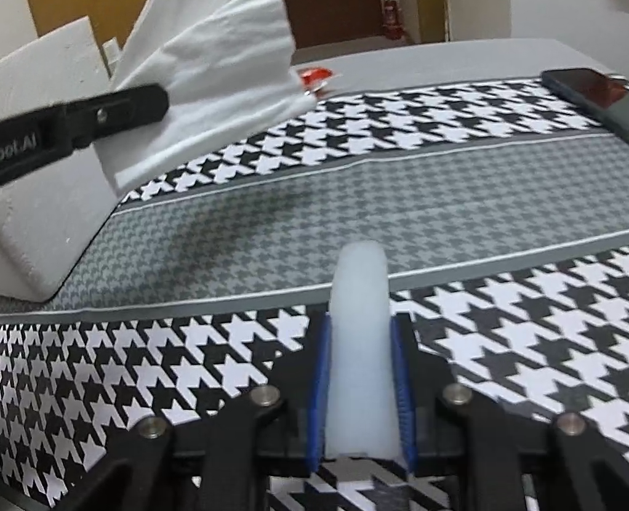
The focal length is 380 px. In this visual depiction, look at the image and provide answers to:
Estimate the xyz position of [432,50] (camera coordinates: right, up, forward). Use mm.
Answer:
(145, 260, 412)

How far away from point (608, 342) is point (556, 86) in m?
0.27

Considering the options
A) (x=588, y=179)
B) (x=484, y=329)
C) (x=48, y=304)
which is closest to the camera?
(x=484, y=329)

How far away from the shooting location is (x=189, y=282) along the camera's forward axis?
207 millimetres

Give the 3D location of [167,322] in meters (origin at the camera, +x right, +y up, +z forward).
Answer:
(-0.079, -0.036, 0.188)

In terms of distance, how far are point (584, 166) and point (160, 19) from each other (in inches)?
10.46

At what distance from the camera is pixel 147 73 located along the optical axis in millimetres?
148

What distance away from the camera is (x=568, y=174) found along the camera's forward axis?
19.5 centimetres

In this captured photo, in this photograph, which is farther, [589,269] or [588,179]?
[588,179]

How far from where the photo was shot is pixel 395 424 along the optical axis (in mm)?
100

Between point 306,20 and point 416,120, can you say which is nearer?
point 416,120

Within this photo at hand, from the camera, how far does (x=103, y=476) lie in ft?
0.18

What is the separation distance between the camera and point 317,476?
0.12 metres

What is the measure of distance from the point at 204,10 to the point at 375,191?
0.14 metres

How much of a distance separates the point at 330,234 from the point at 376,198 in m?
0.04

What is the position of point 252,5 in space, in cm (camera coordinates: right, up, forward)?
(-3.4, 12.2, 15.6)

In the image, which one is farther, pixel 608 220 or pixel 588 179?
pixel 588 179

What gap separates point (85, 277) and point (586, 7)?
1.55m

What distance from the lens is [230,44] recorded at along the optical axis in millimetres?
159

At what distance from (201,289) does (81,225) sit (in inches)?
5.50

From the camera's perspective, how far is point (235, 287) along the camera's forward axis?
19.6 centimetres

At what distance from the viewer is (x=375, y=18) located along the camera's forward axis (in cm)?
317.5

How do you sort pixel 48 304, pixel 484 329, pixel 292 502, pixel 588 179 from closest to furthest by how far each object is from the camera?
pixel 292 502 → pixel 484 329 → pixel 588 179 → pixel 48 304
